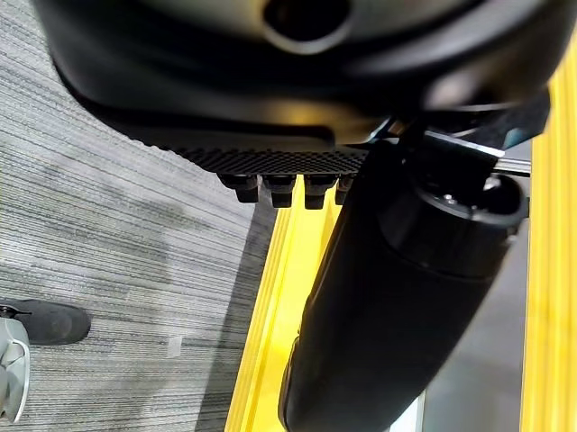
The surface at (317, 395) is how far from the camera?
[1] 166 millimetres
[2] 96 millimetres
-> [2] 96 millimetres
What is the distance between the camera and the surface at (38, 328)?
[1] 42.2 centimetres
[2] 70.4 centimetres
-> [1] 42.2 centimetres
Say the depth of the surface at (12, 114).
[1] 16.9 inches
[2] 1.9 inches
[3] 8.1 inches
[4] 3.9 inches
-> [1] 16.9 inches
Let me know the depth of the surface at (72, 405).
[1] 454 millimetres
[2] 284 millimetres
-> [1] 454 millimetres
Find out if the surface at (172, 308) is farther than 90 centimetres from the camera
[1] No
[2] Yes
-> [1] No
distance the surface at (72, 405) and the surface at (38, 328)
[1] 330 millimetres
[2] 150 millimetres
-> [2] 150 millimetres
